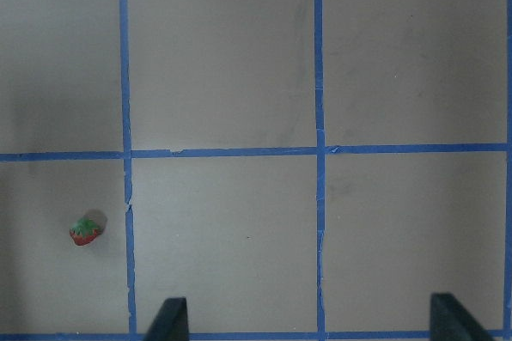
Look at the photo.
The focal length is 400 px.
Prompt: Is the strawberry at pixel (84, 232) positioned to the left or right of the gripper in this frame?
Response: My answer: left.

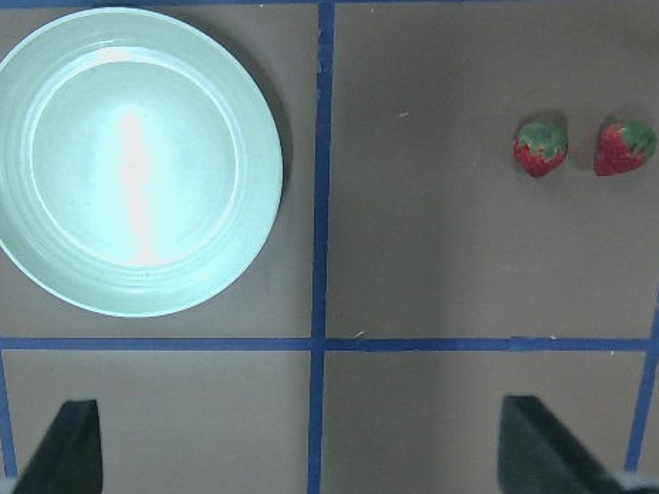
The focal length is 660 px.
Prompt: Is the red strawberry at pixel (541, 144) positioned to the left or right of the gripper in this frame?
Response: My answer: right.

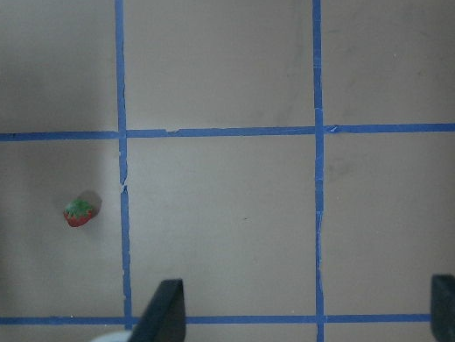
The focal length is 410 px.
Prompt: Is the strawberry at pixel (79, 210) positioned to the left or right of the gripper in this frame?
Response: My answer: left.

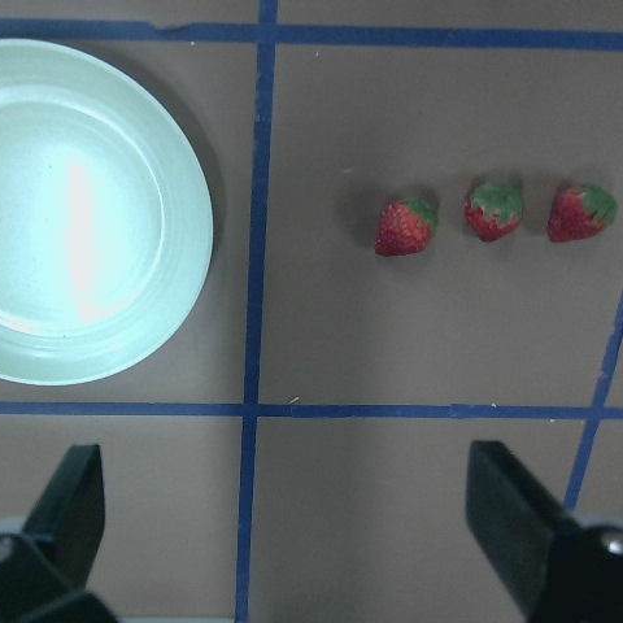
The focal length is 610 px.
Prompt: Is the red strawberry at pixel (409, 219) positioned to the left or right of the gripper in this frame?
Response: My answer: right.

